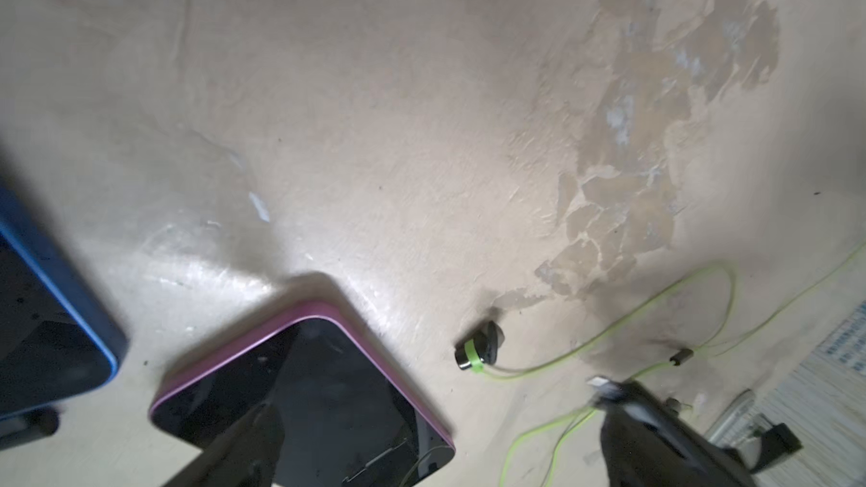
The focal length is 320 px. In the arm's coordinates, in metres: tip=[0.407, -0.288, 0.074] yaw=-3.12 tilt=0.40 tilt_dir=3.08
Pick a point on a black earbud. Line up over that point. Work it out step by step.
Black earbud: at (476, 352)
Where the gripper would land: (400, 310)
Offset right in the image ≈ 0.033 m
Offset up in the image ≈ -0.030 m
Image right, in the arm's axes = (cos(yaw), sin(yaw)) = (cos(-3.12), sin(-3.12)) = (-1.000, -0.022)
Image up, in the arm's axes = (-sin(yaw), cos(yaw)) = (0.022, -1.000)
Move = offset right × image right + offset up × image up = 0.033 × (-1.000, -0.022) + (-0.030) × (0.022, -1.000) = (-0.034, 0.029) m
New position = tip + move = (0.407, -0.288) + (-0.034, 0.029) = (0.373, -0.259) m
Length of the move = √((-0.034)² + 0.029²) = 0.045 m
Lined up already (within 0.02 m)? 0.045 ≥ 0.02, so no
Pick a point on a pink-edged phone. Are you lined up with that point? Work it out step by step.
Pink-edged phone: at (309, 409)
Where the gripper would land: (400, 310)
Offset right in the image ≈ -0.043 m
Offset up in the image ≈ -0.034 m
Image right, in the arm's axes = (cos(yaw), sin(yaw)) = (cos(-3.12), sin(-3.12)) = (-1.000, -0.022)
Image up, in the arm's axes = (-sin(yaw), cos(yaw)) = (0.022, -1.000)
Move = offset right × image right + offset up × image up = -0.043 × (-1.000, -0.022) + (-0.034) × (0.022, -1.000) = (0.042, 0.035) m
New position = tip + move = (0.407, -0.288) + (0.042, 0.035) = (0.449, -0.253) m
Length of the move = √(0.042² + 0.035²) = 0.055 m
Lined up (within 0.02 m)? 0.055 ≥ 0.02, so no
